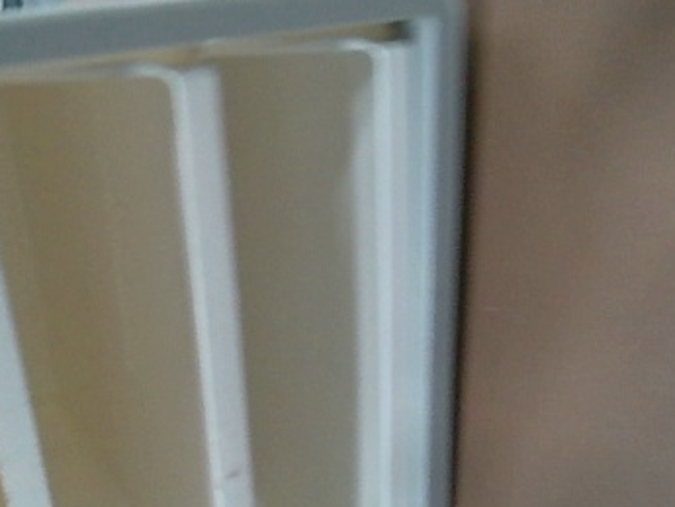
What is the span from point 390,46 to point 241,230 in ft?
0.305

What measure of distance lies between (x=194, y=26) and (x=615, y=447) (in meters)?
0.165

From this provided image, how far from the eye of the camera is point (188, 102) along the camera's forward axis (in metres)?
0.197

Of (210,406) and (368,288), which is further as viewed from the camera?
(368,288)

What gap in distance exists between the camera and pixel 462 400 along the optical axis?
280mm

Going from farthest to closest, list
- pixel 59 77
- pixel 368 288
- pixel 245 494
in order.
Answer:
pixel 368 288
pixel 245 494
pixel 59 77

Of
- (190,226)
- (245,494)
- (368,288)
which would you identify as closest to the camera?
(190,226)

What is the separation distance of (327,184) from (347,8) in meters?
0.066

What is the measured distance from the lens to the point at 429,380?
264mm

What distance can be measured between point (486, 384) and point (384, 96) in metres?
0.104

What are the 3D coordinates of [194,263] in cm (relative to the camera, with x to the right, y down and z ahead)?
(-4.1, 0.3, 21.2)

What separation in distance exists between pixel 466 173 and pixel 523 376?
69 mm

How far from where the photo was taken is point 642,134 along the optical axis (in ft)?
0.675

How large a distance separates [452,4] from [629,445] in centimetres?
13.6

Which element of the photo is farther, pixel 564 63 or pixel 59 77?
pixel 564 63

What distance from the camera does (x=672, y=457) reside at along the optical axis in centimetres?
21.2

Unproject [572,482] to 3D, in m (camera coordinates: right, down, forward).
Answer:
(0.072, 0.071, 0.242)

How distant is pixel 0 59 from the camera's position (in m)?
0.160

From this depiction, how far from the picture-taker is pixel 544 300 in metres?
0.241

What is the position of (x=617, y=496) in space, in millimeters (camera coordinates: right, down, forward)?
(81, 71, 229)

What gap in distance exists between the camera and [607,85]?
21.2 centimetres

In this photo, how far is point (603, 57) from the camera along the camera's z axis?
8.35 inches

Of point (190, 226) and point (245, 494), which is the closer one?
point (190, 226)
